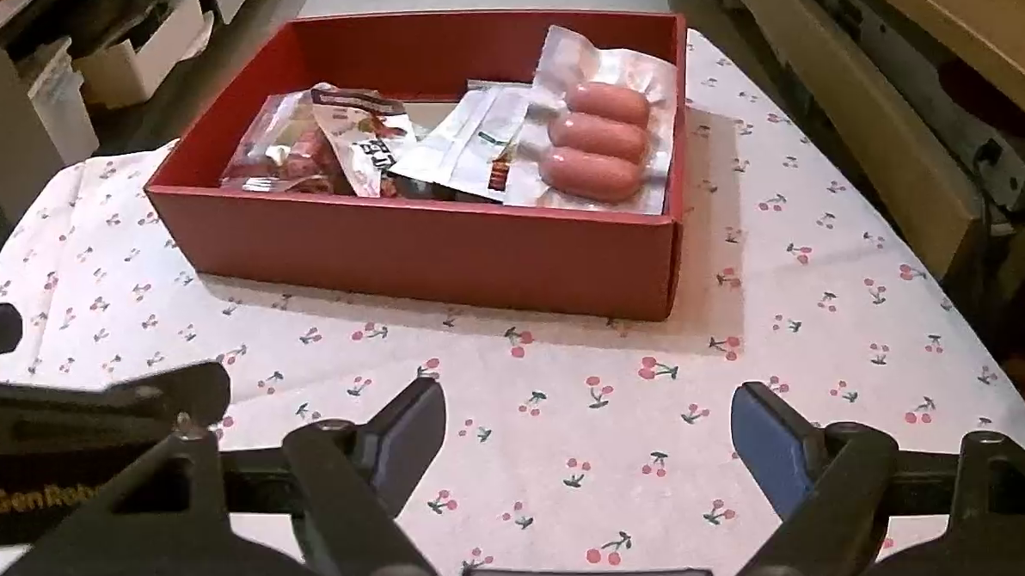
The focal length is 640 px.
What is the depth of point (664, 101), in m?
0.297
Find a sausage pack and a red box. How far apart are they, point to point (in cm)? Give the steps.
Sausage pack: at (601, 137), depth ~ 28.1 cm
Red box: at (443, 248), depth ~ 29.0 cm
Offset across the image ~ 8.7 cm
Depth offset = 29.0 - 28.1 = 0.9 cm
Distance = sqrt(offset across the image**2 + depth offset**2) = sqrt(8.7**2 + 0.9**2) = 8.7 cm
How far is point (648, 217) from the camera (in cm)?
26.4
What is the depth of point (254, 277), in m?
0.332
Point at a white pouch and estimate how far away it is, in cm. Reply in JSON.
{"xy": [477, 141], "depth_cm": 34.6}
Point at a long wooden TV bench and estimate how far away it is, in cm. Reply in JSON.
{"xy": [1010, 9], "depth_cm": 30.3}
